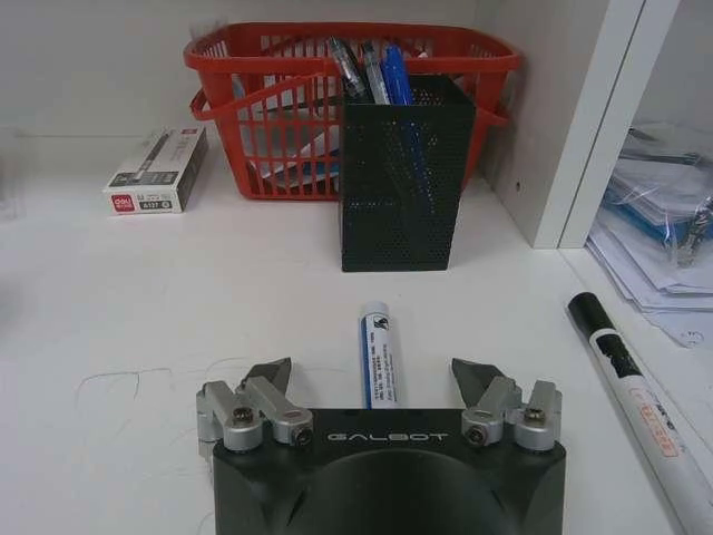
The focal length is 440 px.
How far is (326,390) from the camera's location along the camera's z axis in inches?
8.43

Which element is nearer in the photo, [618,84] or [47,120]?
[618,84]

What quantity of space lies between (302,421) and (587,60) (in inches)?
10.01

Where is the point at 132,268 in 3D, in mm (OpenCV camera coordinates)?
(-148, -2, 293)

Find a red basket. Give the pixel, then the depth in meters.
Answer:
[269, 79], 0.298 meters

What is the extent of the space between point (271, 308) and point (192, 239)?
0.103 m

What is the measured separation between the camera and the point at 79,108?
0.477 meters

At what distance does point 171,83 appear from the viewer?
0.464 metres

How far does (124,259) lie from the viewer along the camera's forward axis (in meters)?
0.300

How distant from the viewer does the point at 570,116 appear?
0.266 metres

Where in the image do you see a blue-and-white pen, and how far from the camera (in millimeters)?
(379, 356), 211 millimeters

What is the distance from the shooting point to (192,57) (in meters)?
0.293

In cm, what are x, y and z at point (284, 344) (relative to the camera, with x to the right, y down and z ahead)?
(-3.7, 4.1, 23.8)

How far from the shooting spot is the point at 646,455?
0.603 feet

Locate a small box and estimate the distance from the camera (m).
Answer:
[156, 169], 0.366 m

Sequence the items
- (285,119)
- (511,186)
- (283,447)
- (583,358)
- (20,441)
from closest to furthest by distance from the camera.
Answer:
(283,447), (20,441), (583,358), (285,119), (511,186)

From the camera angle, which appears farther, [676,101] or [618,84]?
[676,101]

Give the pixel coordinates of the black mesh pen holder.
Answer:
(398, 172)

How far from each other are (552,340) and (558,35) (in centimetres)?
19.5

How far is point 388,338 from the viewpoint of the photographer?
222mm

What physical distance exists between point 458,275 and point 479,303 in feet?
0.098
